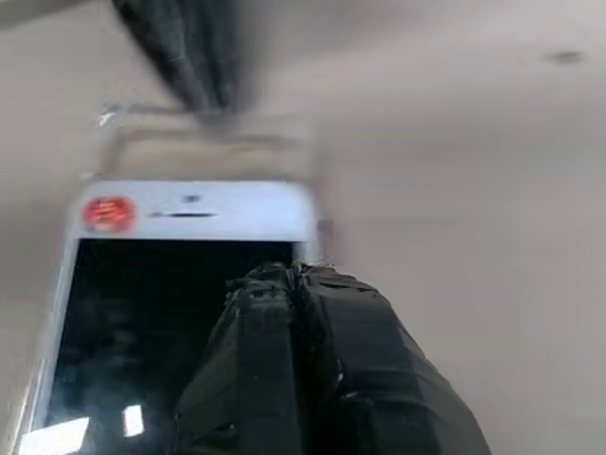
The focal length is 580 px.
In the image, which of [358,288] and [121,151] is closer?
[358,288]

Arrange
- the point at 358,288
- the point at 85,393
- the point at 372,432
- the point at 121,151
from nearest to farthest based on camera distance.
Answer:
the point at 372,432
the point at 358,288
the point at 85,393
the point at 121,151

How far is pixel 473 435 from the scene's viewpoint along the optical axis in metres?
0.06

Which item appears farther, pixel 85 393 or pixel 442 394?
pixel 85 393

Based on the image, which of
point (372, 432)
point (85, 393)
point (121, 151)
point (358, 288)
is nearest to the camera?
point (372, 432)

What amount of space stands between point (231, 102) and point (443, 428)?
113 millimetres

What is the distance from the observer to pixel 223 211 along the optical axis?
13.5 cm

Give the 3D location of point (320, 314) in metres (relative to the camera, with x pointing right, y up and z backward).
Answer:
(0.002, -0.011, -0.074)

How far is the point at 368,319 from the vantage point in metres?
0.07

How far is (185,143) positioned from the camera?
152 mm

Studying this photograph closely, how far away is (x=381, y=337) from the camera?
70 millimetres

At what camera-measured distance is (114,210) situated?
13.4cm

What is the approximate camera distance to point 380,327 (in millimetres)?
72

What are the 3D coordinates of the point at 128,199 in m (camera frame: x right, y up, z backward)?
(-0.043, 0.007, -0.136)

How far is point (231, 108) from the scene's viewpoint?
156 millimetres

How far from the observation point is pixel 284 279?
8.4 centimetres

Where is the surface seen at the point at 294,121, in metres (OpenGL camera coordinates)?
(-0.003, 0.029, -0.157)

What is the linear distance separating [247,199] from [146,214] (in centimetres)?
2.5

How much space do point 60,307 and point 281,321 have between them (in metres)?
0.07

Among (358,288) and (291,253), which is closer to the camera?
(358,288)
